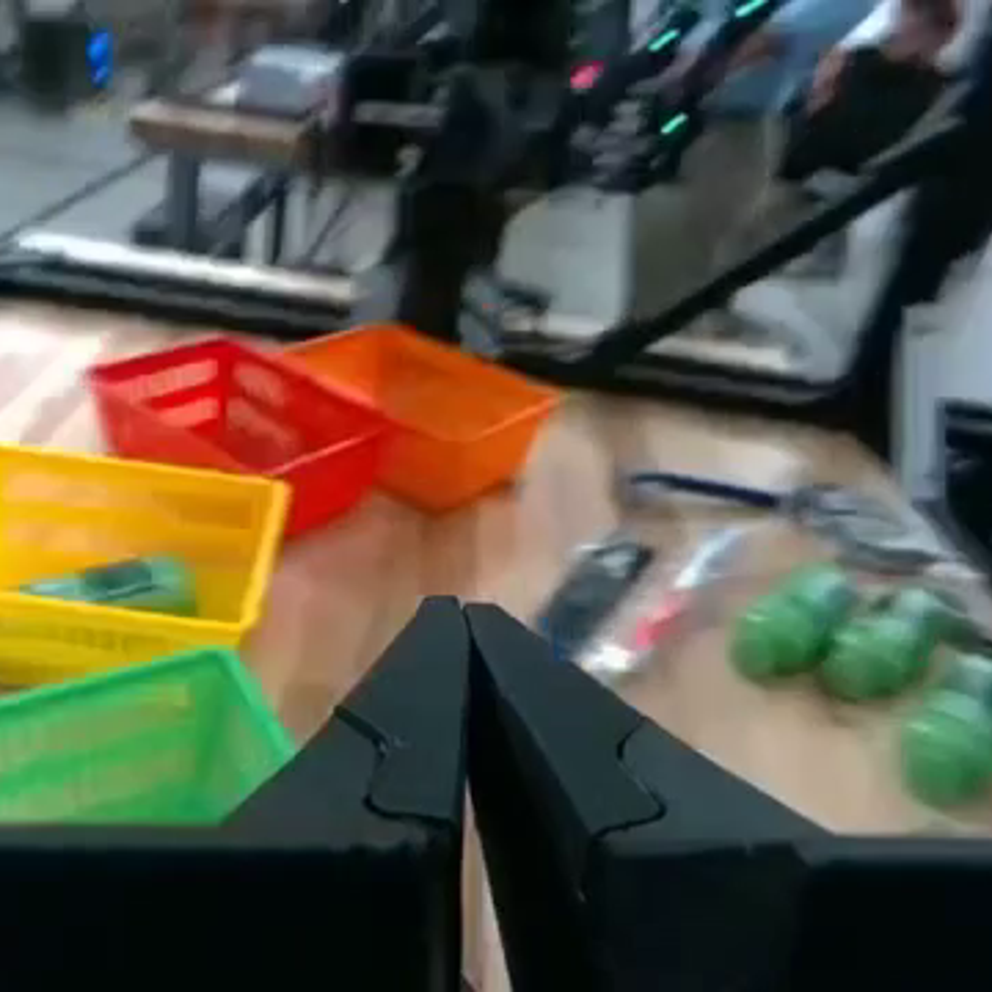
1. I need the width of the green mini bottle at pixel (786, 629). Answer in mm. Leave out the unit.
41
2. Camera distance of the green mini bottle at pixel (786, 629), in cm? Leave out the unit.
47.9
